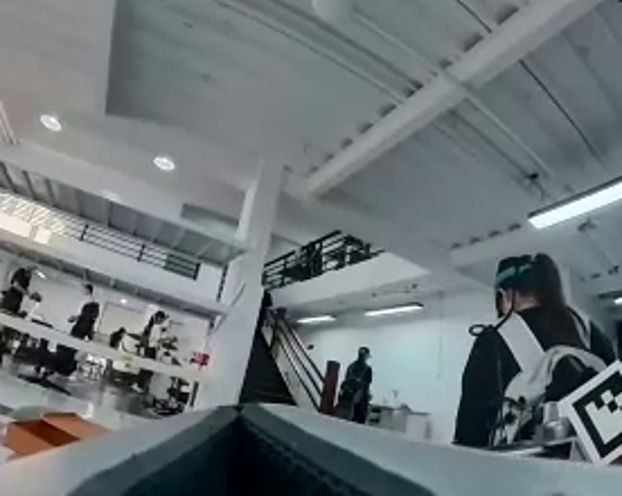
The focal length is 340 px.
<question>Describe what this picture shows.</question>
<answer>A tilted view of a large white indoor space with a staircase and upper-level railings, where several people in dark clothes stand around and a person with a ponytail and white straps across their back is on the right.</answer>
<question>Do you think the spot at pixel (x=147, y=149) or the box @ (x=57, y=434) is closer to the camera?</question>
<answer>the box @ (x=57, y=434)</answer>
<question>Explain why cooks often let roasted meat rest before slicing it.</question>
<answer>Resting helps the meat hold on to its juices, so less runs out when it is cut.</answer>
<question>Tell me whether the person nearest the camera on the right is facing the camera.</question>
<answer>No, they are facing away.</answer>
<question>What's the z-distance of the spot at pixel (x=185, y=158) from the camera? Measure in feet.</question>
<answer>8.7 ft</answer>
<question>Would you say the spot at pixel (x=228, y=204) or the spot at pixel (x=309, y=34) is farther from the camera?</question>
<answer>the spot at pixel (x=228, y=204)</answer>
